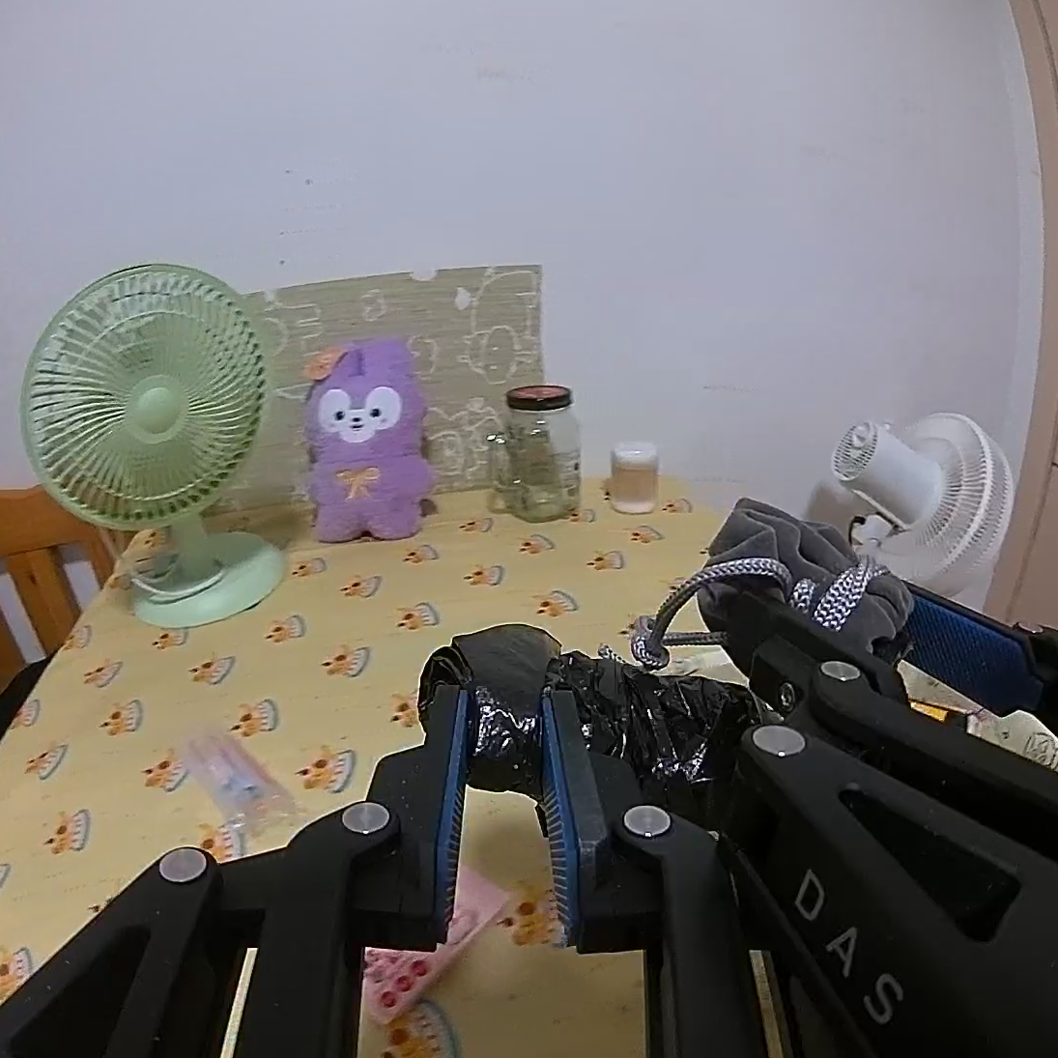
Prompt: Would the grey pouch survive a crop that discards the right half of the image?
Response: no

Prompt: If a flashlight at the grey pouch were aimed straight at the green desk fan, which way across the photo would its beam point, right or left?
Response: left

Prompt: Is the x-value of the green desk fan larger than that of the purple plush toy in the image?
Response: no

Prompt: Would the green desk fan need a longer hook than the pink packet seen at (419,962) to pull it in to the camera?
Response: yes

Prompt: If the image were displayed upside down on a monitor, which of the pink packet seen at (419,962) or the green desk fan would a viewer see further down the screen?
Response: the green desk fan

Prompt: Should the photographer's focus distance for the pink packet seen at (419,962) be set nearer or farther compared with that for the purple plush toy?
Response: nearer

